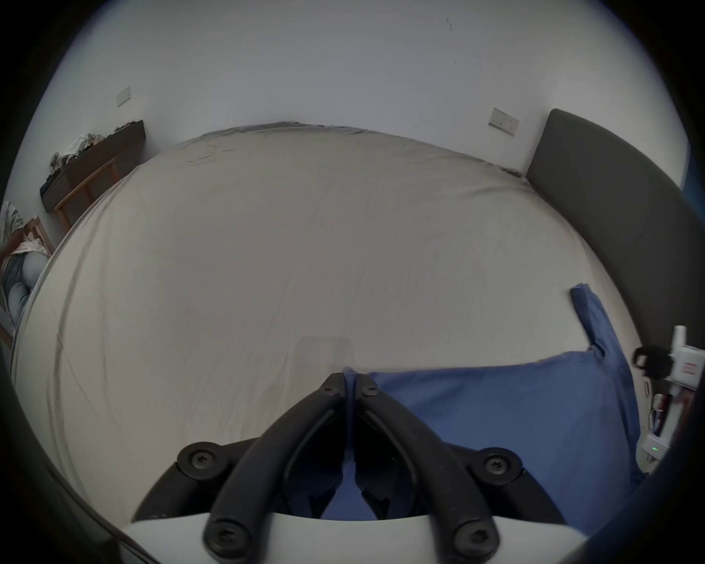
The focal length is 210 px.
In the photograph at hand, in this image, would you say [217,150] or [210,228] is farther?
[217,150]

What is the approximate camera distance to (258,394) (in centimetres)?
13.8

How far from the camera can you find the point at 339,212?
30.4 centimetres

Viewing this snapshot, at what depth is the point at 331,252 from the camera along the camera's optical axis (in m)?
0.246

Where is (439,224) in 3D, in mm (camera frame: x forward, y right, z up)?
(319, 144, 97)

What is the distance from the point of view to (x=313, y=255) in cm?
24.0

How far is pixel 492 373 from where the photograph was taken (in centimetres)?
15.9

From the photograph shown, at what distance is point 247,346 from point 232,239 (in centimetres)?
15.5

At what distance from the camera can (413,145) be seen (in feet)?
2.327

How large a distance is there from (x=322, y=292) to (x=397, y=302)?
77 mm

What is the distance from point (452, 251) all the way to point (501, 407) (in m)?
0.212

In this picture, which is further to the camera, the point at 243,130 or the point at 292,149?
the point at 243,130

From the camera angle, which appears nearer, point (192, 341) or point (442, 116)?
point (192, 341)

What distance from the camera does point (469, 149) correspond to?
0.816 metres

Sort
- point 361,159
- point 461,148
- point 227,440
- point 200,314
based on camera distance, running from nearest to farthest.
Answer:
point 227,440 < point 200,314 < point 361,159 < point 461,148

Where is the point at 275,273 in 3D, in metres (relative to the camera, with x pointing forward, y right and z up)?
(0.216, -0.084, 0.011)

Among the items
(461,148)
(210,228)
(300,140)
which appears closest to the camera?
(210,228)

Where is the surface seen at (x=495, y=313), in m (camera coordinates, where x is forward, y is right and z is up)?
(0.214, 0.174, -0.037)

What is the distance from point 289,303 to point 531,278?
0.368 metres

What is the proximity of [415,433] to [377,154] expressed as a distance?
2.101 ft

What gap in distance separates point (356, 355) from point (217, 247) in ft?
0.709

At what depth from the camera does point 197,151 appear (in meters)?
0.550

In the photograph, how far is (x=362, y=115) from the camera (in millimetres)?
744
